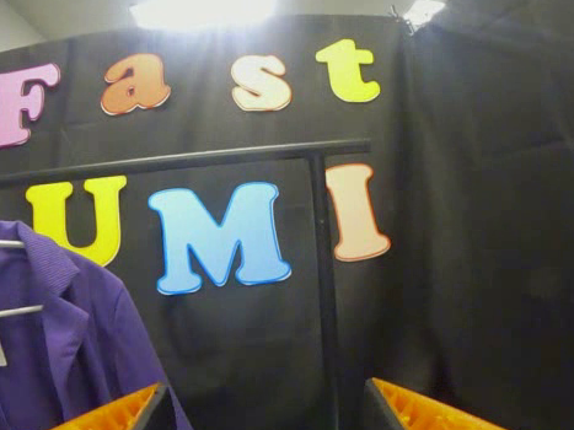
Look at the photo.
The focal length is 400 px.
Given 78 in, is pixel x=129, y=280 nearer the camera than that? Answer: Yes
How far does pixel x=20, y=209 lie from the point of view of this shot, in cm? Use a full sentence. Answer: Measured from the camera, pixel x=20, y=209 is 97 cm away.
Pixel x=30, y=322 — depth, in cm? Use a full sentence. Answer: In camera coordinates, pixel x=30, y=322 has a depth of 38 cm.
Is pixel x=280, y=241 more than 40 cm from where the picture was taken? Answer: Yes
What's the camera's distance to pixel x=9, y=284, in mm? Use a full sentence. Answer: Pixel x=9, y=284 has a depth from the camera of 377 mm.
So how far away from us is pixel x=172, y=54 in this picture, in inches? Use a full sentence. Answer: Pixel x=172, y=54 lies at roughly 44 in from the camera.
